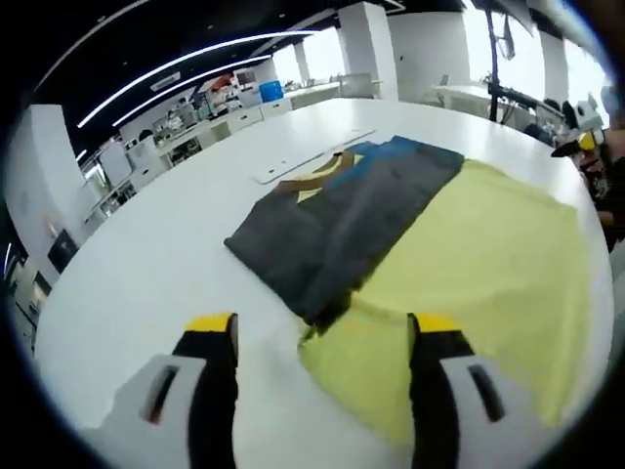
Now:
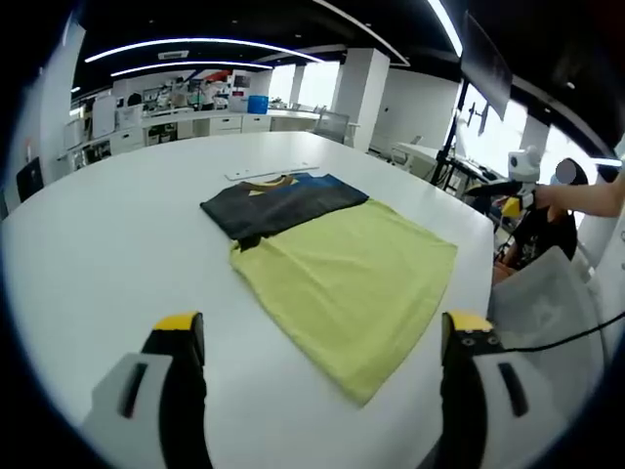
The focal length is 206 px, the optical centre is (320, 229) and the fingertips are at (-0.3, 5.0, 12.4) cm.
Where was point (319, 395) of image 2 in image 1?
out of view
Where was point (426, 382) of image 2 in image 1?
out of view
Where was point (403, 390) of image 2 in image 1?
out of view
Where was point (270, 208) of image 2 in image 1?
[344, 218]
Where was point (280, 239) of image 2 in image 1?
[382, 282]
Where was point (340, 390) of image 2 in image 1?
out of view
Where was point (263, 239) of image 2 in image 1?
[355, 296]
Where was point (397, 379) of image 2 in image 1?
out of view
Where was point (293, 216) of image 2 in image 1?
[386, 223]
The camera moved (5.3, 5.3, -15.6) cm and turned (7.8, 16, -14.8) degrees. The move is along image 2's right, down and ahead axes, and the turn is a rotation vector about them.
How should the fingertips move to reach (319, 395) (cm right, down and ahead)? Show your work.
Same point in image 1: out of view, so can't triangulate
Estimated depth ≈ 13.8 cm
Right of the camera ≈ -0.1 cm
Down from the camera ≈ 14.6 cm
From the fingertips = (right, down, depth) − fingertips = (-0.1, 14.6, 13.8) − (-0.3, 5.0, 12.4) = (0.2, 9.6, 1.4) cm
Would the fingertips close on that exact spot? no
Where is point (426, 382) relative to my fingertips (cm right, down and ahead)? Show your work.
Same point in image 1: out of view, so can't triangulate
Estimated depth ≈ 15.2 cm
Right of the camera ≈ 11.3 cm
Down from the camera ≈ 16.4 cm
From the fingertips = (right, down, depth) − fingertips = (11.3, 16.4, 15.2) − (-0.3, 5.0, 12.4) = (11.6, 11.4, 2.8) cm
Would the fingertips close on that exact spot? no
